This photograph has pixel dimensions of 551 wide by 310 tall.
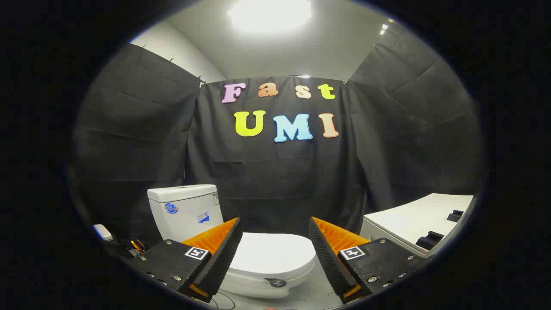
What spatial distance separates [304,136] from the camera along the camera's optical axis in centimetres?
130.0

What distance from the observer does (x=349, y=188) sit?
1.114m

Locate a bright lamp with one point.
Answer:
[268, 12]

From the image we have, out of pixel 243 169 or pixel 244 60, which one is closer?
pixel 243 169

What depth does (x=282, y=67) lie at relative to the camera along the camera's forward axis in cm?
231.8

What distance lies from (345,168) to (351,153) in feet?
0.555

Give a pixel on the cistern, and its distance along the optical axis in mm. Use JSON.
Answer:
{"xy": [184, 208], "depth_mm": 413}

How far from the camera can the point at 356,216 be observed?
3.120ft

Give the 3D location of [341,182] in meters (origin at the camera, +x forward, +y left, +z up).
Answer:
(1.175, -0.552, -0.223)

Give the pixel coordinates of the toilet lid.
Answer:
[268, 254]

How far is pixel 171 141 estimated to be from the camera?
3.393 ft

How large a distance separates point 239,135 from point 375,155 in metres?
1.216

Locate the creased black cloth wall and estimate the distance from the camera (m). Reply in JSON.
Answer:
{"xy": [275, 180], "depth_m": 1.193}

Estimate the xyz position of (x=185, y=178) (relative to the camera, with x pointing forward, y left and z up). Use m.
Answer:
(1.140, 0.925, -0.203)

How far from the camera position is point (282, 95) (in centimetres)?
144.7

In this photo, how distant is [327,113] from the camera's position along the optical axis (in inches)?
54.06

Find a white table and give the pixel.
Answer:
(413, 219)

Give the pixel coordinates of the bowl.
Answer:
[262, 286]

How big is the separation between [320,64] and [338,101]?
1483 millimetres

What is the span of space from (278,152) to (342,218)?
0.911 meters

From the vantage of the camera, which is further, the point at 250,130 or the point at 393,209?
the point at 250,130

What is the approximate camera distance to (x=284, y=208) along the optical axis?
1.134 metres

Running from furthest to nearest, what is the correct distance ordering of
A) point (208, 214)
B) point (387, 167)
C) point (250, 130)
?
point (250, 130)
point (387, 167)
point (208, 214)
